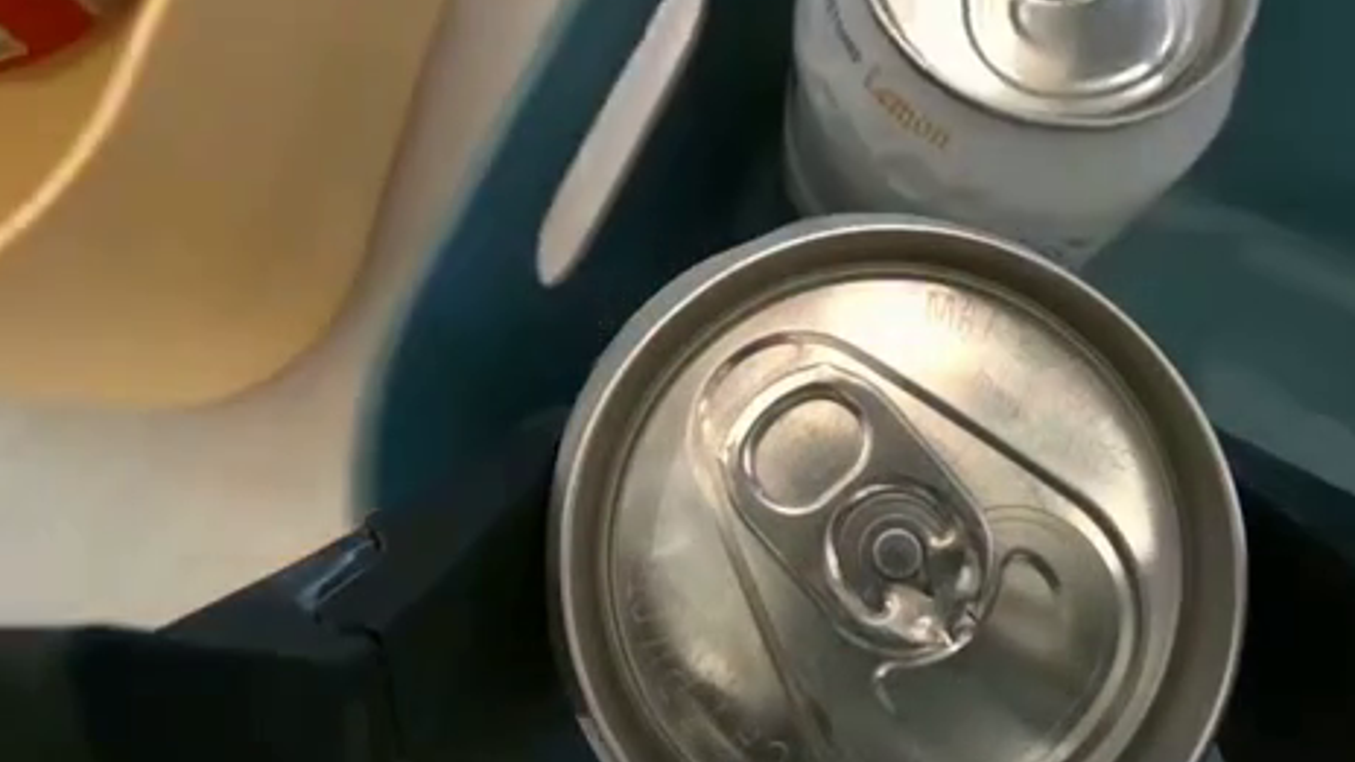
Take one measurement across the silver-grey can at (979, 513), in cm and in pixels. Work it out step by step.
Real size ≈ 5.6 cm
Endpoints: (553, 513), (1236, 513)
Apparent size = 1236 − 553 = 683 px
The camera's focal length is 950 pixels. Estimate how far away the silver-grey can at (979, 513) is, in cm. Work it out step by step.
Distance = focal length × real size ÷ apparent size = 950 × 5.6 ÷ 683 = 7.8 cm
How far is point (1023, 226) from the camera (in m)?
0.125
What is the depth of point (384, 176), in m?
0.232
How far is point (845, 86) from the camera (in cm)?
12.5
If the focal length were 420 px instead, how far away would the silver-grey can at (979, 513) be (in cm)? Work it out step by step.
Distance = focal length × real size ÷ apparent size = 420 × 5.6 ÷ 683 = 3.4 cm
